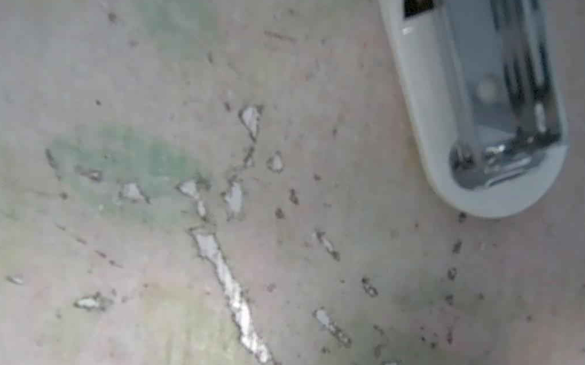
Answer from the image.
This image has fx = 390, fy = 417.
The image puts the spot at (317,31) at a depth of 3 inches.
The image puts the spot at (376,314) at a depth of 3 inches.
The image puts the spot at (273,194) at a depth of 3 inches.
